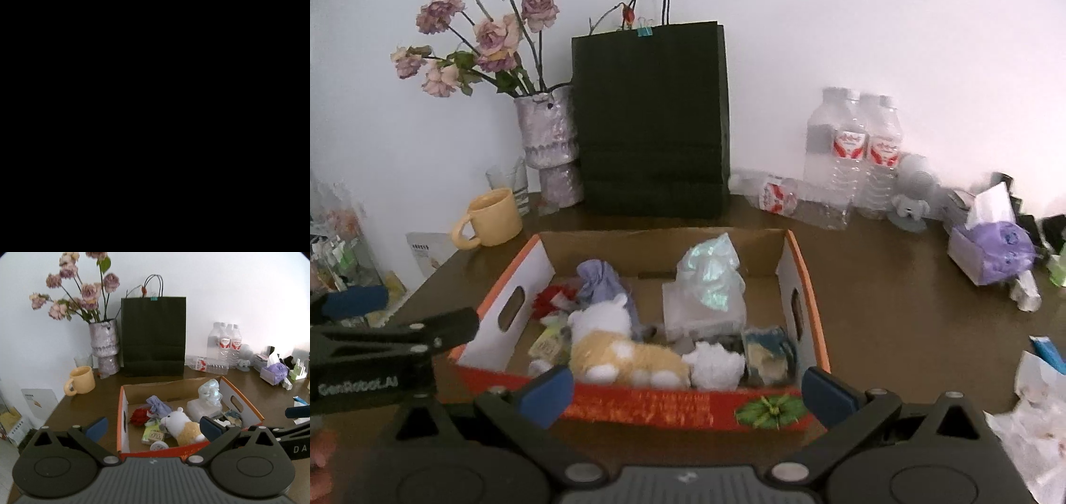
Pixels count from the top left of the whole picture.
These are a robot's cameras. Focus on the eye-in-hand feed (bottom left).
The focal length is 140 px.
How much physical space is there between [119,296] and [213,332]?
1.572 feet

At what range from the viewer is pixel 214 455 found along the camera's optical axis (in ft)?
0.200

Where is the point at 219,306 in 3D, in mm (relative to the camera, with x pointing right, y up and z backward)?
(314, 360, -571)

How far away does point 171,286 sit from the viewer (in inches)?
21.22

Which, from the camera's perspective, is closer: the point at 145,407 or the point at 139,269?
the point at 145,407

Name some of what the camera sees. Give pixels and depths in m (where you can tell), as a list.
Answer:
- red flower [138, 416]: 0.357 m
- crinkled clear bag [210, 391]
- green packet [153, 433]: 0.312 m
- lilac cloth [157, 406]: 0.401 m
- black paper bag [153, 335]: 0.547 m
- orange-rimmed cardboard box [250, 405]: 0.316 m

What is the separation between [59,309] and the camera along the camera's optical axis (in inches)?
14.59

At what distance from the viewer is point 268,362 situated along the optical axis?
50.7 centimetres

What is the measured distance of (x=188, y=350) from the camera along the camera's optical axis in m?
0.695

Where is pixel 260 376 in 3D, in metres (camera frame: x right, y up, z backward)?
(0.528, 0.027, -0.573)

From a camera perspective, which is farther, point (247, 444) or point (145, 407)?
point (145, 407)

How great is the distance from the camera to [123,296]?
1.846ft

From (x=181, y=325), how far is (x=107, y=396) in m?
0.382

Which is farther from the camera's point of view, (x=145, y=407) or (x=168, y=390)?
(x=168, y=390)

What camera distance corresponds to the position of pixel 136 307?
502mm

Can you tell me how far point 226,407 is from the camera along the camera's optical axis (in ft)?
1.372

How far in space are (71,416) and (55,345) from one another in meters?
0.525

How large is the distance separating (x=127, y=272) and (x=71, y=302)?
27.7 cm
